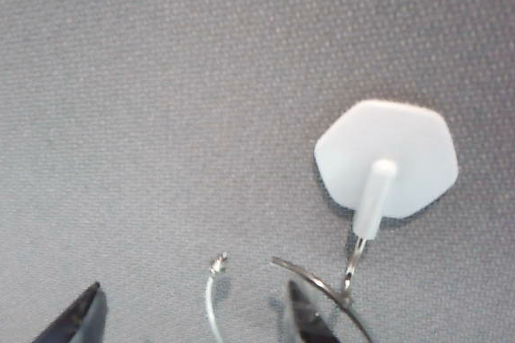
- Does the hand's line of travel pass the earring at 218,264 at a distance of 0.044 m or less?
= Yes
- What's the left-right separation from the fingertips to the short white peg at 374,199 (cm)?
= right: 4.1
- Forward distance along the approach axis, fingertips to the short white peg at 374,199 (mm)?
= 11
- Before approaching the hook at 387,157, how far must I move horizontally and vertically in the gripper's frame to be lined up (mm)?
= right: 43, up: 28
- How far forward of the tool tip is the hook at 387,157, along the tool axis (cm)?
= 1.3
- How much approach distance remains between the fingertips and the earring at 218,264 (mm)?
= 21
